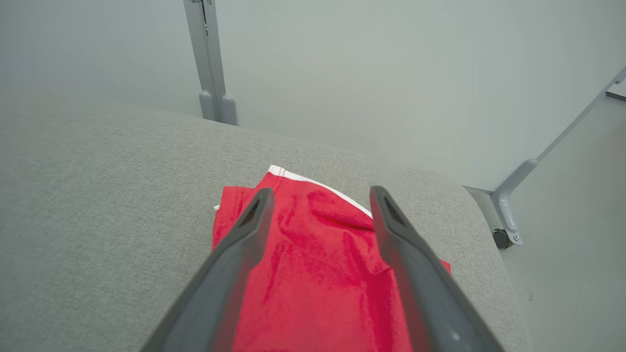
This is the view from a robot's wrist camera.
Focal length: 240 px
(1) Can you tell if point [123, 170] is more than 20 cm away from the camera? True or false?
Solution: True.
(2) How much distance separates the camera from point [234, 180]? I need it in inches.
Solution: Looking through the camera, point [234, 180] is about 12.5 in away.
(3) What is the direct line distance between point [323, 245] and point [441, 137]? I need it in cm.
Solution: distance from point [323, 245] to point [441, 137] is roughly 63.0 cm
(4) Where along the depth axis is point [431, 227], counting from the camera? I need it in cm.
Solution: Point [431, 227] lies at roughly 32.0 cm from the camera.
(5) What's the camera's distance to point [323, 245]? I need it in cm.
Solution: From the lens, point [323, 245] is about 19.8 cm away.
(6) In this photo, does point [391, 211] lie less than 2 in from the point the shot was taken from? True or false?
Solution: False.
